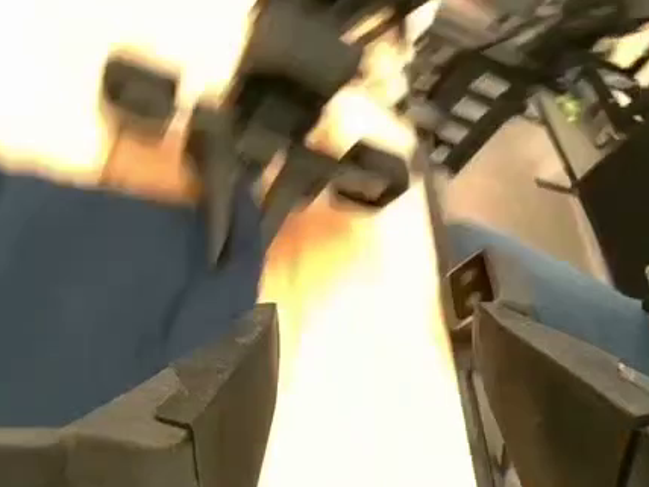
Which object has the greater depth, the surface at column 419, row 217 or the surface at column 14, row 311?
The surface at column 419, row 217.
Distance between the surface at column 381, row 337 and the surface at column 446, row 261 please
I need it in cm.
About 10.0 centimetres.
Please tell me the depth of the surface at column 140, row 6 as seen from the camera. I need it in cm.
About 39.0 centimetres.
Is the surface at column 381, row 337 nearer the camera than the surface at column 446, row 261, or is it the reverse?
The surface at column 381, row 337.
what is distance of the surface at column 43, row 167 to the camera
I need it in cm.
About 26.8 centimetres.
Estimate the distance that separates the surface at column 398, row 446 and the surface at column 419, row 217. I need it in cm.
About 18.4 centimetres.
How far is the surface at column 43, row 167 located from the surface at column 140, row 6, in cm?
About 19.0 centimetres.
